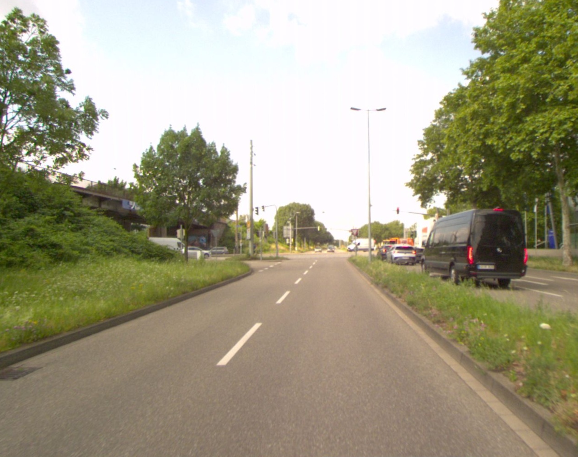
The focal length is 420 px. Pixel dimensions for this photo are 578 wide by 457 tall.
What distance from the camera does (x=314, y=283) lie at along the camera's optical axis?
59.1 feet

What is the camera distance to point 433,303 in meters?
8.21

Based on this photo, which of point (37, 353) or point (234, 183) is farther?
point (234, 183)

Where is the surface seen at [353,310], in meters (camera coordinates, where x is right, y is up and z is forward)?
(1.81, -2.22, 11.13)

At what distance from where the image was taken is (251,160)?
46.6 metres

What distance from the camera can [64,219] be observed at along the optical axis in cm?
2401

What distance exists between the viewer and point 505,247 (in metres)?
10.5

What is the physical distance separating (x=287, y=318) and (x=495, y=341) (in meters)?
5.30

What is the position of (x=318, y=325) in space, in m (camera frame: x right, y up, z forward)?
(0.68, -2.05, 8.71)

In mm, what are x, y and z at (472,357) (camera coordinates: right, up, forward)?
(2384, -1650, 5087)

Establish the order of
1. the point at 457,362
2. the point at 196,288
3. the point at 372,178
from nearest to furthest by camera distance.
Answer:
the point at 457,362 → the point at 196,288 → the point at 372,178

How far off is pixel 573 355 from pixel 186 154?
2648cm

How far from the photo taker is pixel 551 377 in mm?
3992

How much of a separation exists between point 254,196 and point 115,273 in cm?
2960

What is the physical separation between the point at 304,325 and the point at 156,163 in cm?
1943

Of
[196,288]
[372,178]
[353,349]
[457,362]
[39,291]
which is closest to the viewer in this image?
[457,362]

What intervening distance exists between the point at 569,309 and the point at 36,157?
15680mm

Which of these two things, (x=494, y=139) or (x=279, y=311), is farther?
(x=494, y=139)

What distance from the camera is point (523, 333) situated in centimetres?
556

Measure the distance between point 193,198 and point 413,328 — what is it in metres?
18.9

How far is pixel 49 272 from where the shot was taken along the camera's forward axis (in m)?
15.9

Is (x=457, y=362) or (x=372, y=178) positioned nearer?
(x=457, y=362)

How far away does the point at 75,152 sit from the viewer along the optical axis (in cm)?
1293
